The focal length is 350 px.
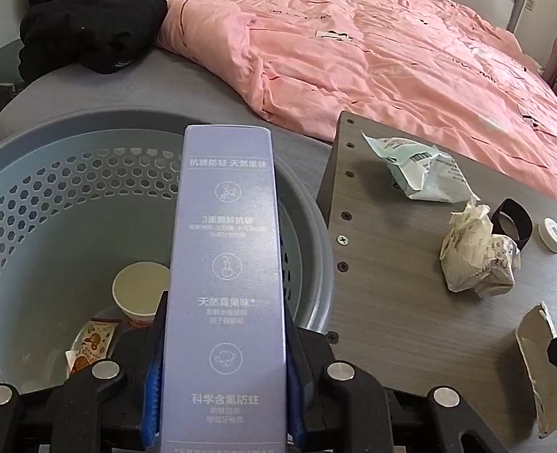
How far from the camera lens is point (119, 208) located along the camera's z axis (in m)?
0.316

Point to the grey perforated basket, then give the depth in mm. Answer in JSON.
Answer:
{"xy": [2, 210], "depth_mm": 217}

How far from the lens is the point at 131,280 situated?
0.354 metres

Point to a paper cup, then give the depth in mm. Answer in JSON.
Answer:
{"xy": [140, 291], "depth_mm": 350}

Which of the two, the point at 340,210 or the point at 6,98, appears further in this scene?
the point at 6,98

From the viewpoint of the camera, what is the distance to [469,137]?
552 mm

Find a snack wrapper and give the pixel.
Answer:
[91,343]

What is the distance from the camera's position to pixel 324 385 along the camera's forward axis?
7.7 centimetres

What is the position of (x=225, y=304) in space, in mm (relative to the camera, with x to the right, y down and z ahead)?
(-14, 21, 91)

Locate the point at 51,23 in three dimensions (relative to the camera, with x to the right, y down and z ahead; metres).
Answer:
(-0.438, -0.414, 0.515)

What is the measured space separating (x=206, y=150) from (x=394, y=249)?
0.176 meters

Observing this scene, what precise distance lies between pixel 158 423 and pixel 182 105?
54.8 cm

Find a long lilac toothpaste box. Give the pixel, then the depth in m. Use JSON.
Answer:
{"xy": [224, 291], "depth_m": 0.093}

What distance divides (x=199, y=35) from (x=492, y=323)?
0.636 meters

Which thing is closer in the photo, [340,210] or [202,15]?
[340,210]

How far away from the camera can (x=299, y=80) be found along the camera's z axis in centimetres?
60.9

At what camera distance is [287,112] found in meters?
0.530

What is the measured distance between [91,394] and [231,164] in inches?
3.27

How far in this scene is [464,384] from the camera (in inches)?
7.48

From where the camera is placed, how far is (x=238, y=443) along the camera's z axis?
0.071 meters

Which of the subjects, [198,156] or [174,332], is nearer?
[174,332]
